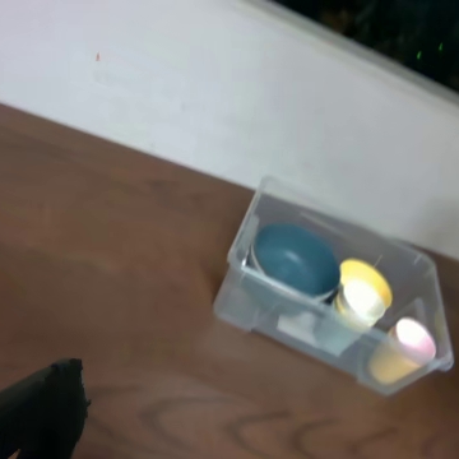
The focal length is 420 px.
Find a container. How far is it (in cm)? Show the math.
Location: (259, 305)
Opposite edges: (234, 242), (450, 343)
Span in the image = √((450 - 234)² + (343 - 242)²) = 238 px
Real span ≈ 37.8 cm
Depth = focal length · real span / span in the image = 420 · 37.8 / 238 = 66.7 cm
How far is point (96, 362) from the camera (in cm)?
54.0
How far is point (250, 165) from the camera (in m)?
0.940
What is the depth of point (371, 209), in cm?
103.4
